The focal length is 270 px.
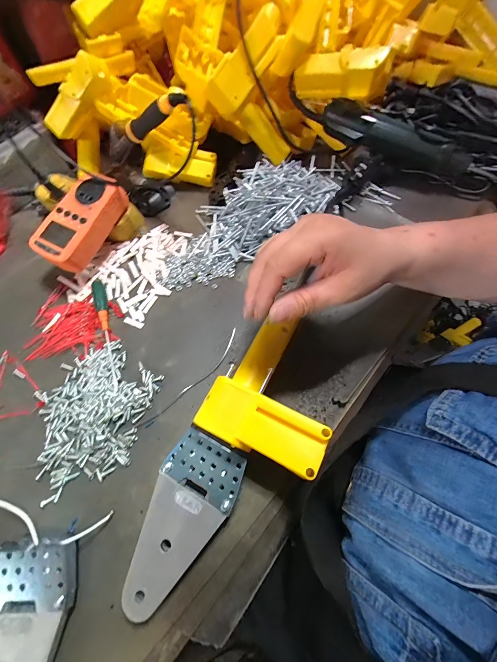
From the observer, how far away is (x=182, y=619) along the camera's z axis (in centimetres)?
21.8

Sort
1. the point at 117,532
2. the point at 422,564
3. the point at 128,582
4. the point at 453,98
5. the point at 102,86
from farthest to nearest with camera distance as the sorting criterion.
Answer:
the point at 453,98, the point at 102,86, the point at 117,532, the point at 128,582, the point at 422,564

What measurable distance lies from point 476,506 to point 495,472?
0.076 ft

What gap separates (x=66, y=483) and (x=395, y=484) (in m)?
0.291

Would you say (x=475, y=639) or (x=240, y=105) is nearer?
(x=475, y=639)

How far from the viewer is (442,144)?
0.396 meters

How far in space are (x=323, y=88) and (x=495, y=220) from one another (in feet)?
1.000

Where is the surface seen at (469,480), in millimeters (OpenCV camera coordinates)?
(135, 91, 167)

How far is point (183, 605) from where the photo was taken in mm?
218

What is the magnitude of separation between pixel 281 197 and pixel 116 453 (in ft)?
1.229

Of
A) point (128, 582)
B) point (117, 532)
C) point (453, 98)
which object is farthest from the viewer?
point (453, 98)

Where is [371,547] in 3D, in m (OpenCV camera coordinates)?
(0.081, 0.143, 0.180)

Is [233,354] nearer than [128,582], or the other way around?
[128,582]

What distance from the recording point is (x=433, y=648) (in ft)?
0.457

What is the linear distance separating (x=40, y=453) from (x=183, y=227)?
0.335 m

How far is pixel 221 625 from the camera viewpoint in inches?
9.10

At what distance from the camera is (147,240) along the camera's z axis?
395 millimetres

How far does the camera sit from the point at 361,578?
18.1cm

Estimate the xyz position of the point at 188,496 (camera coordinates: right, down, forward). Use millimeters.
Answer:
(-51, 141, 233)

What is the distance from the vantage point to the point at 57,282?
38.2 centimetres

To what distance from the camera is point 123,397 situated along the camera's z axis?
293mm

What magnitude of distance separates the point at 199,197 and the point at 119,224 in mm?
135

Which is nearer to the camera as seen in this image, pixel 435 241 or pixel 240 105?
pixel 435 241
